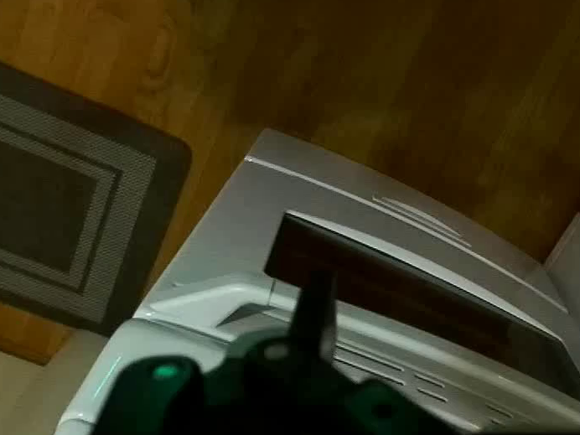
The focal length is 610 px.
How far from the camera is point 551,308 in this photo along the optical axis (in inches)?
37.80

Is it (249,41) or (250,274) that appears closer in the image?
(250,274)

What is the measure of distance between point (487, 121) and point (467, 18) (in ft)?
0.67

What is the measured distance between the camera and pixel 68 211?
1365mm

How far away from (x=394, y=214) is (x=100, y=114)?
25.33 inches

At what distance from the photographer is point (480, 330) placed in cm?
76.2

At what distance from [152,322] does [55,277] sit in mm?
990

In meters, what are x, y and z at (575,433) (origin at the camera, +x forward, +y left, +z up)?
(0.091, -0.045, -0.034)

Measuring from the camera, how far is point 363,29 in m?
1.17

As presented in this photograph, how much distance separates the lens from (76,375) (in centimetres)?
134.6

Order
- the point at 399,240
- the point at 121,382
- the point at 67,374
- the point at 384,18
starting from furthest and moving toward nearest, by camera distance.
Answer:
the point at 67,374
the point at 384,18
the point at 399,240
the point at 121,382

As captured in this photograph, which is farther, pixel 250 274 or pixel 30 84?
pixel 30 84

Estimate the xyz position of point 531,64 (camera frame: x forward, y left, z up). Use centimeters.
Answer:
(115.3, -47.2, 30.0)

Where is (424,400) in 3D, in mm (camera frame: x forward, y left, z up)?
(526, -118, -161)

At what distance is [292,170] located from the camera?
1.01m

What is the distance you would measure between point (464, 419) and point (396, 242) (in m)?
0.39

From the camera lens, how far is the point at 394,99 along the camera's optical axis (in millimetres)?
1211

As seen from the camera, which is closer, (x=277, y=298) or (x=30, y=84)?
(x=277, y=298)

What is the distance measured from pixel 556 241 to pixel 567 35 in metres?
0.43

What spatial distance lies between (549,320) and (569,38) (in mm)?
578

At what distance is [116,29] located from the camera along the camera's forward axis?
1.24 meters

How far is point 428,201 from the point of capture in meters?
1.19

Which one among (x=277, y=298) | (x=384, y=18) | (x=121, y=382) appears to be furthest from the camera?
(x=384, y=18)
